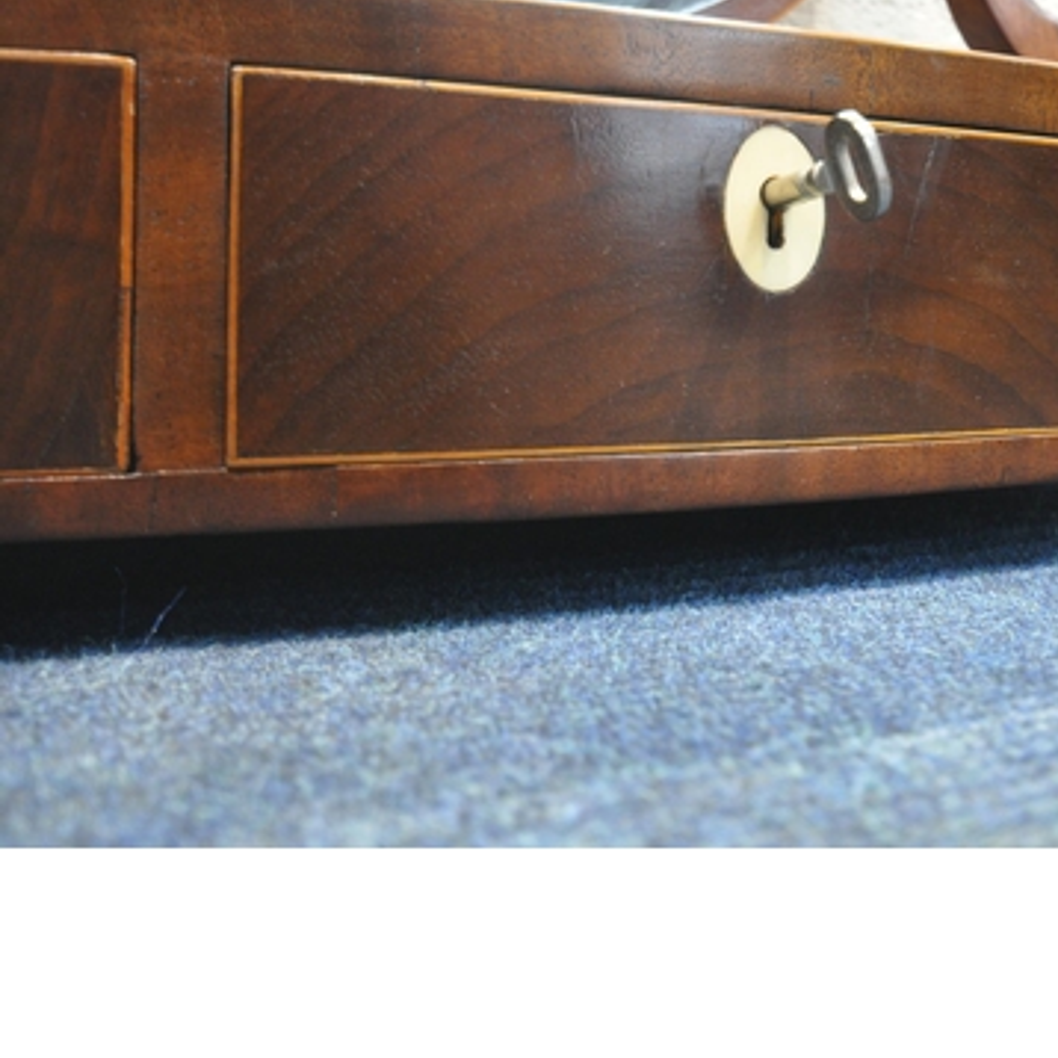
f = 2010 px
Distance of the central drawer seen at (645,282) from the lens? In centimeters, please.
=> 43.1 centimeters
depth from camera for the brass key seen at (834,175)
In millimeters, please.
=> 420 millimeters
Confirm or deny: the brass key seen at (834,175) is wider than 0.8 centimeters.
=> yes
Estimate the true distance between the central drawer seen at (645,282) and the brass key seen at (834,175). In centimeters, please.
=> 4.7 centimeters
